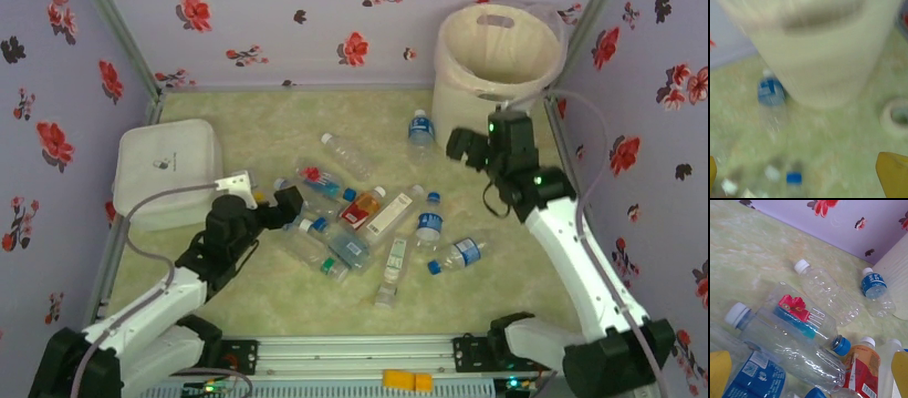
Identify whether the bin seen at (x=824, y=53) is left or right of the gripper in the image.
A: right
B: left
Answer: A: right
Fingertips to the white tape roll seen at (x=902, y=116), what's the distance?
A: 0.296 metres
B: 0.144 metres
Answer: A: 0.296 metres
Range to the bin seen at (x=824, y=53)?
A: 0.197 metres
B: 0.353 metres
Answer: A: 0.197 metres
